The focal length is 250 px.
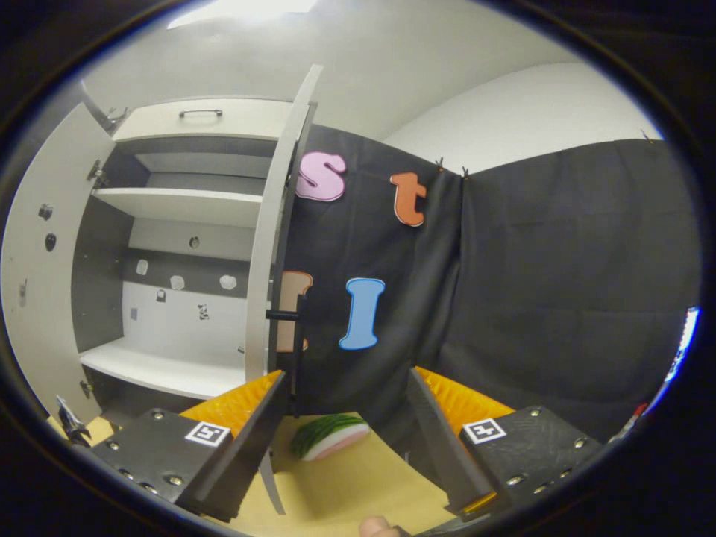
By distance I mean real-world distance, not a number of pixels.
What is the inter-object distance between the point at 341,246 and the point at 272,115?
1.775ft

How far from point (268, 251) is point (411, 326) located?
0.858m

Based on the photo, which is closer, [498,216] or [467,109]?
[498,216]

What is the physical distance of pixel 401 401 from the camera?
0.941 m

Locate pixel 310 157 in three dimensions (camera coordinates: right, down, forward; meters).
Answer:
(-0.172, -0.473, 0.800)

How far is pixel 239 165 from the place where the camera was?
0.541 meters

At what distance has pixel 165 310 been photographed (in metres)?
0.557

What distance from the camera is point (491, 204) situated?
0.916m

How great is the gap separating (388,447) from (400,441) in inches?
18.40

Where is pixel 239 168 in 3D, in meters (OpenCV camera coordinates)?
(-0.331, -0.325, 0.563)

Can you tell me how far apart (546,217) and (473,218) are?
1.192 ft

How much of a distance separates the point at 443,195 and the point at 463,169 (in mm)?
296

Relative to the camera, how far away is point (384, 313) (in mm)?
913

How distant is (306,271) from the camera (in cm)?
80.3

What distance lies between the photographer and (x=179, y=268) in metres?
0.586

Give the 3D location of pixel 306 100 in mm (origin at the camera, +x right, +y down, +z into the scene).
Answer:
(-52, -209, 196)

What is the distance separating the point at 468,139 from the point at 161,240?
1645mm

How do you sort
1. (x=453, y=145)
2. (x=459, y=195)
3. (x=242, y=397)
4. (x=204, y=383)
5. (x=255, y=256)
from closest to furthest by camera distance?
(x=242, y=397)
(x=255, y=256)
(x=204, y=383)
(x=459, y=195)
(x=453, y=145)

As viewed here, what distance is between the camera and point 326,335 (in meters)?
0.829

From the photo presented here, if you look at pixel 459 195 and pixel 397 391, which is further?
pixel 459 195

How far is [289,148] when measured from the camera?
0.185 meters

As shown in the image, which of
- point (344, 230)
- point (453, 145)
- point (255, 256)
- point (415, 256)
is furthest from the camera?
point (453, 145)
